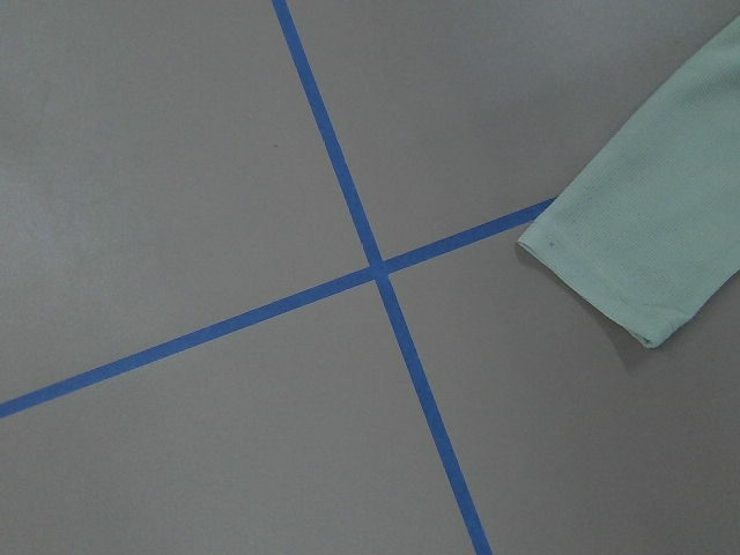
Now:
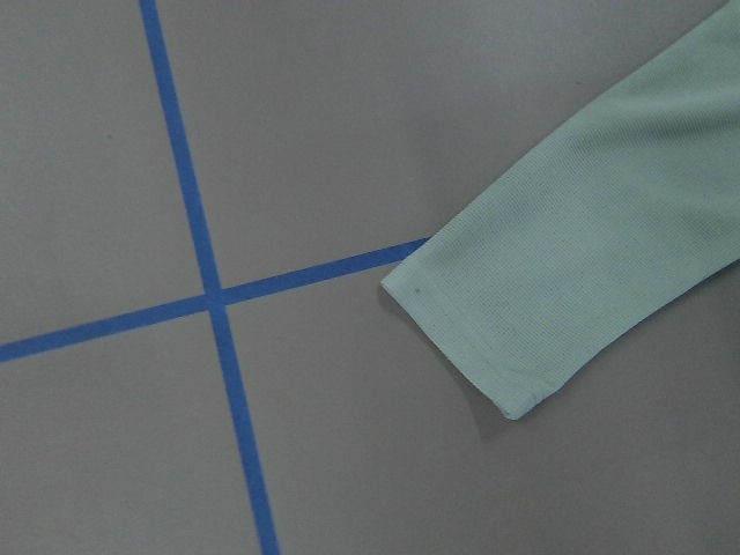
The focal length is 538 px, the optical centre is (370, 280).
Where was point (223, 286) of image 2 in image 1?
[384, 258]
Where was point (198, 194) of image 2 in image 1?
[354, 185]
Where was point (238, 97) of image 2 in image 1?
[376, 100]
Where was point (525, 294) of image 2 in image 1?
[650, 236]
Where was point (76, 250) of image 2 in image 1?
[263, 242]
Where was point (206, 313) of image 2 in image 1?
[373, 282]
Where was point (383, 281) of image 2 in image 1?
[520, 239]
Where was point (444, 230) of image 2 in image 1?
[569, 189]
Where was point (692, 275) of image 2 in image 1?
out of view
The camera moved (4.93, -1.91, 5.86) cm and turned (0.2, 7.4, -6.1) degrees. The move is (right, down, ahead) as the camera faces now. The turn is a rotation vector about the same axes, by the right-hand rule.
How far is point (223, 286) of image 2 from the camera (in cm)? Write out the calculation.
In image 1: (384, 258)
Lens distortion: small
With the camera's turn undone = (384, 258) rotated by (-0.2, -7.4, 6.1) degrees = (317, 258)
Parallax in x = 317 - 223 = 94 px
Pixels from centre = 317 - 370 = -53 px
Depth = (focal length × move right - pixels from centre × move ahead) / parallax = (538 × 4.93 - (-53) × 5.86) / 94 = (2652.34 - (-310.58)) / 94 = 2962.92 / 94 = 31.5 cm
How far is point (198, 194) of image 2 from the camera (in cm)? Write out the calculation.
In image 1: (354, 185)
Lens distortion: small
With the camera's turn undone = (354, 185) rotated by (-0.2, -7.4, 6.1) degrees = (294, 181)
Parallax in x = 294 - 198 = 96 px
Pixels from centre = 294 - 370 = -76 px
Depth = (focal length × move right - pixels from centre × move ahead) / parallax = (538 × 4.93 - (-76) × 5.86) / 96 = (2652.34 - (-445.36)) / 96 = 3097.7 / 96 = 32.3 cm
